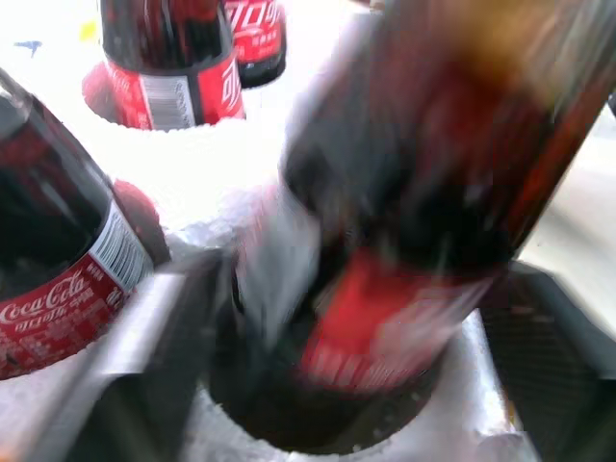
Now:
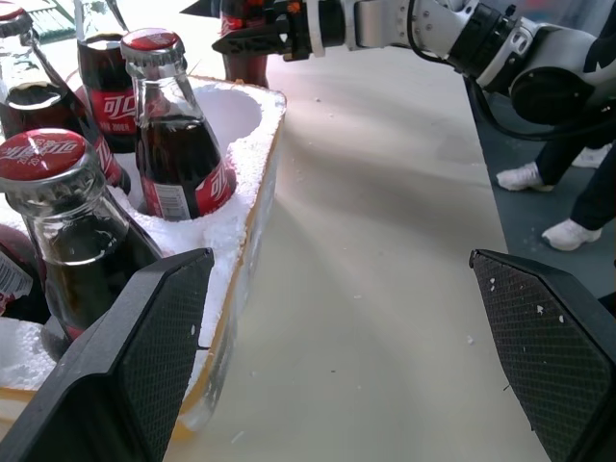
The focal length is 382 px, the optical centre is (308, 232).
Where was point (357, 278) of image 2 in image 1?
hidden
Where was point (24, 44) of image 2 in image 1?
out of view
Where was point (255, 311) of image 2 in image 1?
hidden
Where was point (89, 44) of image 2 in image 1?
out of view
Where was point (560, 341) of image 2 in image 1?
on the gripper
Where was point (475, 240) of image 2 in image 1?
out of view
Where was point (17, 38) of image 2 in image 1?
out of view
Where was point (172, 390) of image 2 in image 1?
on the gripper
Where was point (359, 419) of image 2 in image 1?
out of view
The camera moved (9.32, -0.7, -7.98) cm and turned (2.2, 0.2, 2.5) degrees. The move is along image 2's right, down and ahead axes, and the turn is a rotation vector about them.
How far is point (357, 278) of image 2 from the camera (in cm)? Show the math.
In image 1: hidden, so can't triangulate
Depth by eye ≈ 30.6 cm
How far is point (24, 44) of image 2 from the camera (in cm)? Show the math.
In image 1: out of view, so can't triangulate
Depth by eye ≈ 18.2 cm
